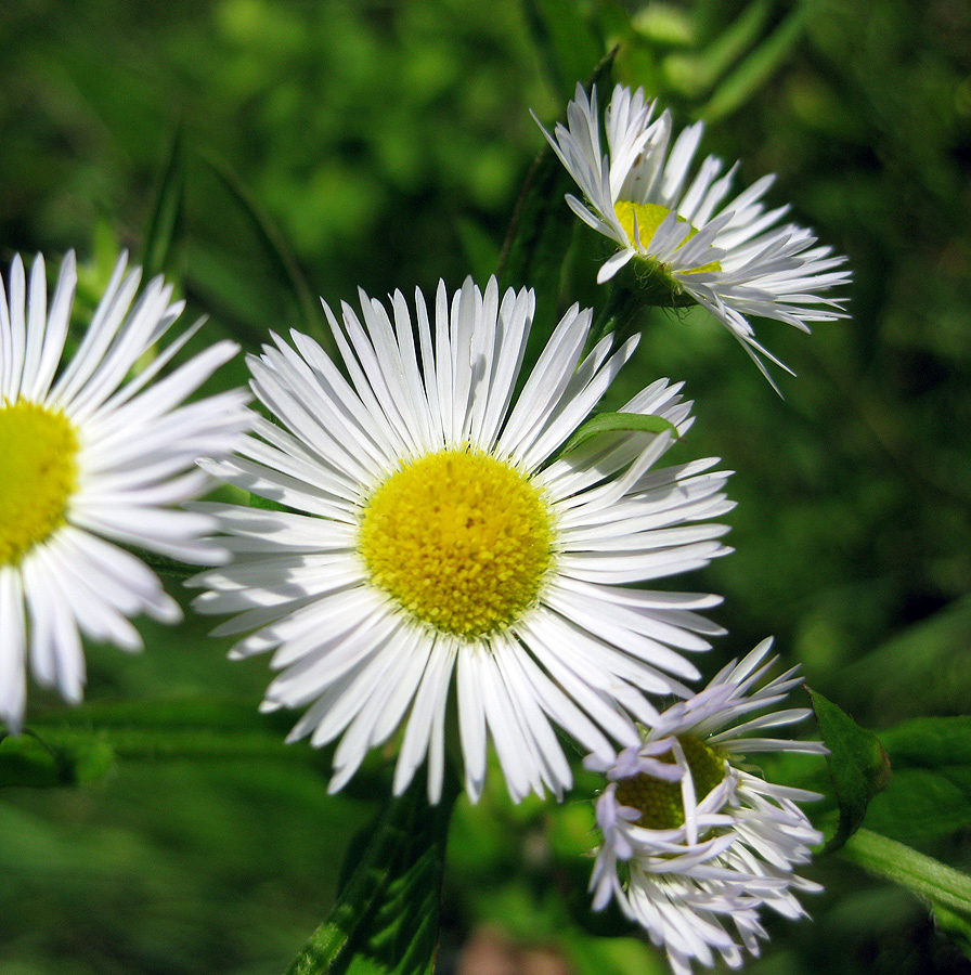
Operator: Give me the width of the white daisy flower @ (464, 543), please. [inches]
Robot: The white daisy flower @ (464, 543) measures 0.8 in across.
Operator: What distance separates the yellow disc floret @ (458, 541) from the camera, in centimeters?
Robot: In camera coordinates, the yellow disc floret @ (458, 541) has a depth of 5.3 cm.
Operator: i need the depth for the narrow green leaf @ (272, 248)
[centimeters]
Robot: From the lens, the narrow green leaf @ (272, 248) is about 6.6 cm away.
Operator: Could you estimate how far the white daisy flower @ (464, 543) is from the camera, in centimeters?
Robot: The range from the camera to the white daisy flower @ (464, 543) is 5.3 cm.
